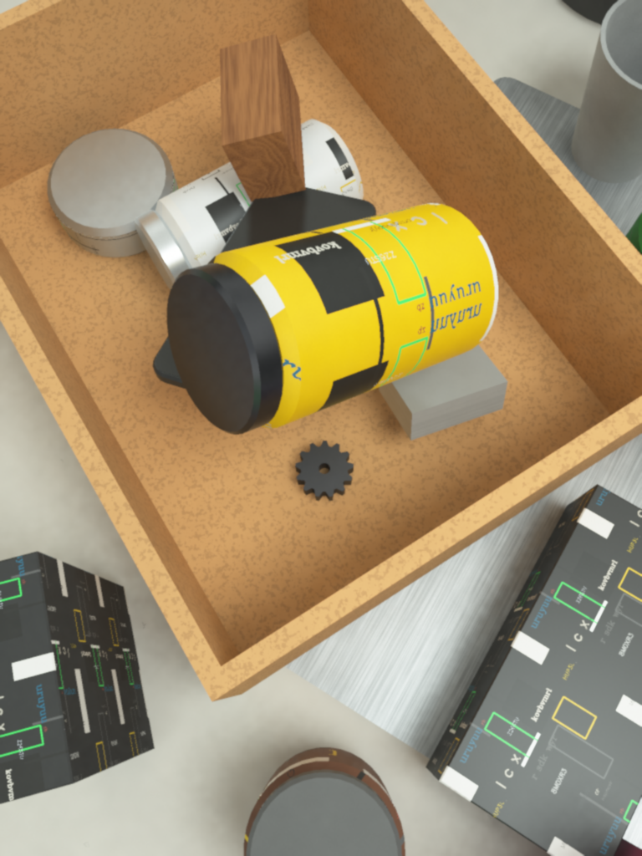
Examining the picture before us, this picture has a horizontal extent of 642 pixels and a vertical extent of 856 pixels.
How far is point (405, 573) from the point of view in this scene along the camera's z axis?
361 mm

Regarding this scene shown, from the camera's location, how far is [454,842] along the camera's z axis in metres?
0.436

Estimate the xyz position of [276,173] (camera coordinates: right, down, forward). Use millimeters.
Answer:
(-26, -146, 449)

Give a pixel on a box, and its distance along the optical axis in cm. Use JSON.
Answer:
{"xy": [65, 677], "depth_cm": 33.2}

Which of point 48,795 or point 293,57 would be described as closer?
point 48,795

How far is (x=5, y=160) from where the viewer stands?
543 millimetres

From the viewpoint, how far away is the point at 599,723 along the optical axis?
1.300ft

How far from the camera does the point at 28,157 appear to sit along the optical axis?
1.811 feet

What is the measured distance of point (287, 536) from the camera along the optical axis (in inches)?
19.08

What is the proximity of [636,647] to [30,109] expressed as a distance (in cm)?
49.5

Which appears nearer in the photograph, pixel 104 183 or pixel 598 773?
pixel 598 773

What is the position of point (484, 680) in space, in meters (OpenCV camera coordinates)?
(0.089, 0.137, 0.425)

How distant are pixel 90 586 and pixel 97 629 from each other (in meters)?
0.023

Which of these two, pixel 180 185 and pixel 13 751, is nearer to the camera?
pixel 13 751

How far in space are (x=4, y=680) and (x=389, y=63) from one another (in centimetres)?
43.2

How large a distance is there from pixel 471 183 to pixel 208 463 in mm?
247

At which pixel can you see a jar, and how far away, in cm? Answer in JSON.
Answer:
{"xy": [328, 314], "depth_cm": 32.6}

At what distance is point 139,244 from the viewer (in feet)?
1.742

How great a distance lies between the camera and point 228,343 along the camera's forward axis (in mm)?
321
